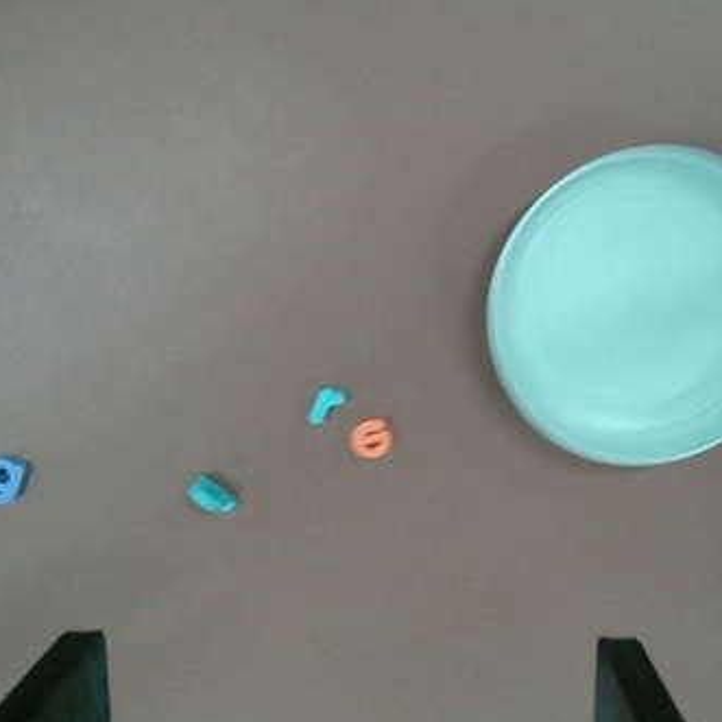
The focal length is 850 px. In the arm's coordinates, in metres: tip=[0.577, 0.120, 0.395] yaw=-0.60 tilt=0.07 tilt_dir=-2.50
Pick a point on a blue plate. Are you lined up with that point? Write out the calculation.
Blue plate: pixel (651, 297)
Spot straight below the gripper: (406, 331)
Gap right in the image ≈ 0.159 m
Gap up in the image ≈ 0.021 m
Image right, in the arm's axes = (cos(yaw), sin(yaw)) = (cos(-0.60), sin(-0.60)) = (0.825, -0.565)
Image up, in the arm's axes = (-sin(yaw), cos(yaw)) = (0.565, 0.825)
Move = gap right · image right + gap up · image up = 0.159 · (0.825, -0.565) + 0.021 · (0.565, 0.825) = (0.143, -0.073) m
New position = tip + move = (0.577, 0.120) + (0.143, -0.073) = (0.720, 0.047) m
Distance to move = √(0.143² + (-0.073)²) = 0.161 m
Lined up (within 0.02 m)? 0.161 ≥ 0.02, so no
